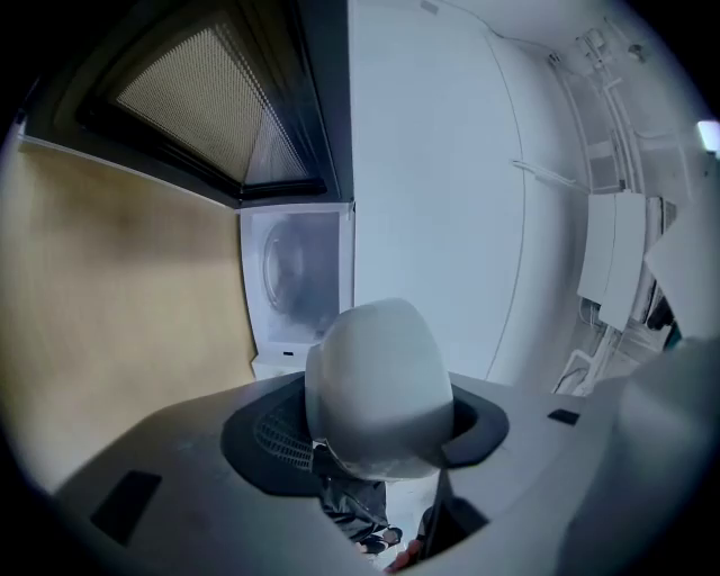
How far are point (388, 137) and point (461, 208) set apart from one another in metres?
0.524

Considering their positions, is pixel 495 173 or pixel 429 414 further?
pixel 495 173

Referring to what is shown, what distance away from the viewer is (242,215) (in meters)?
0.266

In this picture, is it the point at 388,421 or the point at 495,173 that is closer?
the point at 388,421

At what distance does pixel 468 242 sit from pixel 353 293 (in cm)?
82.8

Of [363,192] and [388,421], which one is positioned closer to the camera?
[388,421]

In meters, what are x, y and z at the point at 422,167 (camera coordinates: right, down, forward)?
(0.301, -0.602, 0.721)

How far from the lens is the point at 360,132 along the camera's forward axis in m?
0.662

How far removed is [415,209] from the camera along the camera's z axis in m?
0.779

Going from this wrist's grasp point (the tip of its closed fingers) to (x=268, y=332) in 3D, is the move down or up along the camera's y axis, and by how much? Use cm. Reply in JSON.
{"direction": "down", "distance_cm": 5.1}

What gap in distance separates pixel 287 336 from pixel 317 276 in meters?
0.156

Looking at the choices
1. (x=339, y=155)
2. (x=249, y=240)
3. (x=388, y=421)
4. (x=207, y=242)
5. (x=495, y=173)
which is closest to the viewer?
(x=388, y=421)

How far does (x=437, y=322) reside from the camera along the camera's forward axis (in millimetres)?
955

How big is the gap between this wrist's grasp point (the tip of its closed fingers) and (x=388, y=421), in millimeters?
43

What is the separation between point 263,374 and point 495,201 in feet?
4.249

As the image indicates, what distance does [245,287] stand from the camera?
30.4cm

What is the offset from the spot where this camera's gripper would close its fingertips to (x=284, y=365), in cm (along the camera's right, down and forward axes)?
(-17.7, 11.6, 21.9)

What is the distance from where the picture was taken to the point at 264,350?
34.7 cm

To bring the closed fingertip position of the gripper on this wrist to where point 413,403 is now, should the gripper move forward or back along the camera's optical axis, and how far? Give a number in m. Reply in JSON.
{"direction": "back", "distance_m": 0.040}

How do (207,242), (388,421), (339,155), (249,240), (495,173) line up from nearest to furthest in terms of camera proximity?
(388,421)
(339,155)
(207,242)
(249,240)
(495,173)

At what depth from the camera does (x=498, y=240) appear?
2.751 ft

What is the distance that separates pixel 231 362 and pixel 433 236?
0.926m

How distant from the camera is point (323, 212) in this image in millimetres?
294

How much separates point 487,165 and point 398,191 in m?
0.589

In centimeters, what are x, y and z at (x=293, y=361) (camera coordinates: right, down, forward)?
(-15.1, 16.4, 33.8)

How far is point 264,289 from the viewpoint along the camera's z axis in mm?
329

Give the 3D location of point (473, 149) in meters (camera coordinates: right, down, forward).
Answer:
(0.617, -0.770, 0.689)
